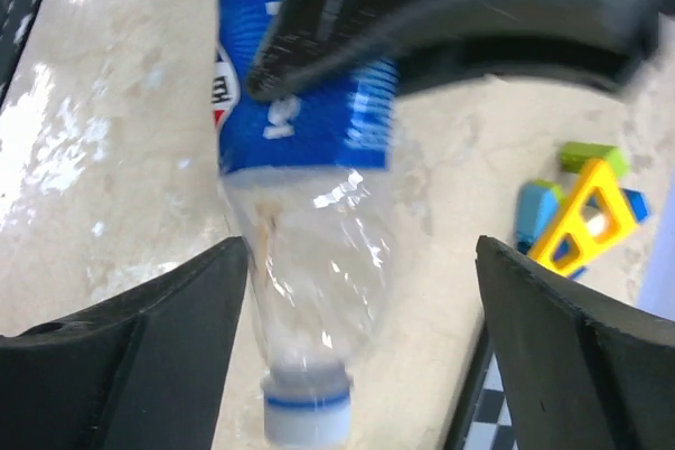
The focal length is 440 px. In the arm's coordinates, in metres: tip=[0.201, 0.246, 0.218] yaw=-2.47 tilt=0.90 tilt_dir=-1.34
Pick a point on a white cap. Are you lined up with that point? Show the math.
White cap: at (305, 425)
Where the gripper would land if lowered straight down: (362, 247)
Error right in the image ≈ -0.023 m
Error up in the image ≈ -0.055 m
Image right, in the arm's axes = (cos(yaw), sin(yaw)) = (cos(-2.47), sin(-2.47)) = (-0.783, -0.622)
Image up, in the arm's axes = (-sin(yaw), cos(yaw)) = (0.622, -0.783)
Move = error right * image right + error up * image up = -0.023 * (-0.783, -0.622) + (-0.055) * (0.622, -0.783) = (-0.016, 0.057) m
New position = tip + move = (0.201, 0.246) + (-0.016, 0.057) = (0.185, 0.303) m
Distance to move = sqrt((-0.016)^2 + 0.057^2) = 0.059 m
Lined up (within 0.02 m)? 0.059 >= 0.02, so no
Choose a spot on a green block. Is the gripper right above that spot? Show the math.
Green block: at (575, 153)
Where the gripper would land if lowered straight down: (362, 247)
Error right in the image ≈ 0.347 m
Error up in the image ≈ 0.032 m
Image right, in the arm's axes = (cos(yaw), sin(yaw)) = (cos(-2.47), sin(-2.47)) = (-0.783, -0.622)
Image up, in the arm's axes = (-sin(yaw), cos(yaw)) = (0.622, -0.783)
Move = error right * image right + error up * image up = 0.347 * (-0.783, -0.622) + 0.032 * (0.622, -0.783) = (-0.252, -0.241) m
New position = tip + move = (0.201, 0.246) + (-0.252, -0.241) = (-0.051, 0.005) m
Distance to move = sqrt((-0.252)^2 + (-0.241)^2) = 0.349 m
Lined up (within 0.02 m)? 0.349 >= 0.02, so no
